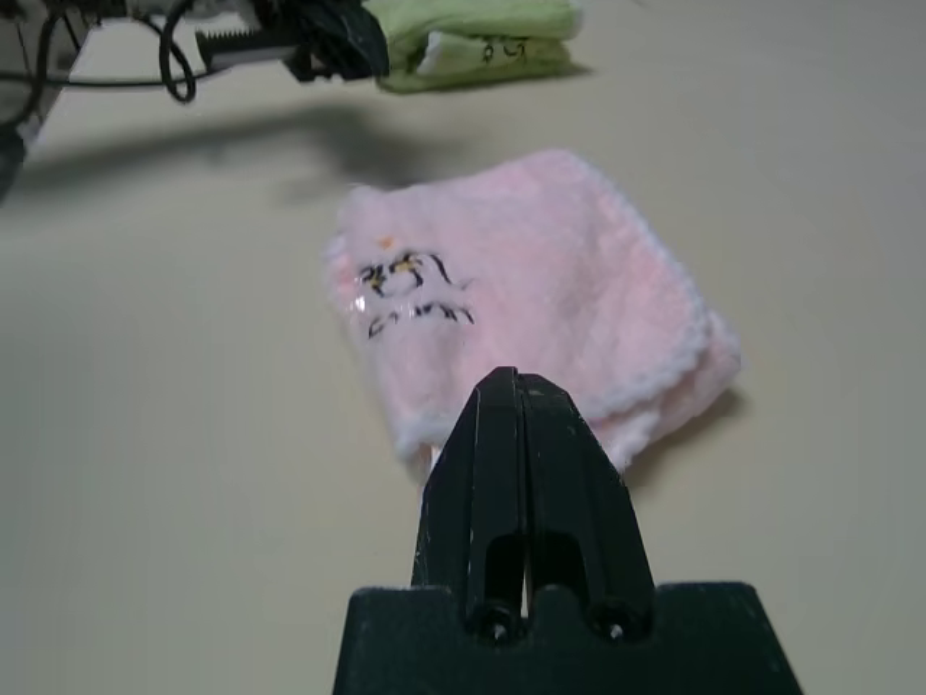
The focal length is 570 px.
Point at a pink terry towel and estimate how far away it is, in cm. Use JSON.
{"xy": [523, 264], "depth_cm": 22.6}
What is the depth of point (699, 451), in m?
0.203
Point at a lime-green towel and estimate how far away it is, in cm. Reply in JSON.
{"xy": [444, 42], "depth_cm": 42.7}
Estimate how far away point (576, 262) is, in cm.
22.7
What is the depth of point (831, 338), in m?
0.252
